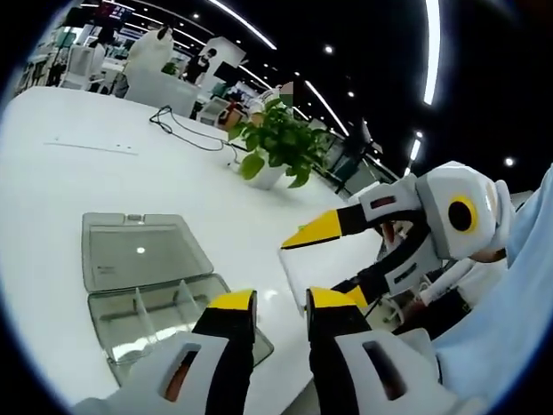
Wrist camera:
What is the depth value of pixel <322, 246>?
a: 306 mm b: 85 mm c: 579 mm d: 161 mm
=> c
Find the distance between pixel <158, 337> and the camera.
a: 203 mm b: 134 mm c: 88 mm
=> b
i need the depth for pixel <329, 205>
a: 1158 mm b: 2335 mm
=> a
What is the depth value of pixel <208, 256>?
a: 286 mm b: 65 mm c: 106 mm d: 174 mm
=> a
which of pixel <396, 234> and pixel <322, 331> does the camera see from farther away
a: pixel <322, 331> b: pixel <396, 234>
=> b
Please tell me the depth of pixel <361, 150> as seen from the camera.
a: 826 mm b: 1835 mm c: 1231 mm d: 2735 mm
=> b
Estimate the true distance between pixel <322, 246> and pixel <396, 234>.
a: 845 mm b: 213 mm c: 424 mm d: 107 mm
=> c
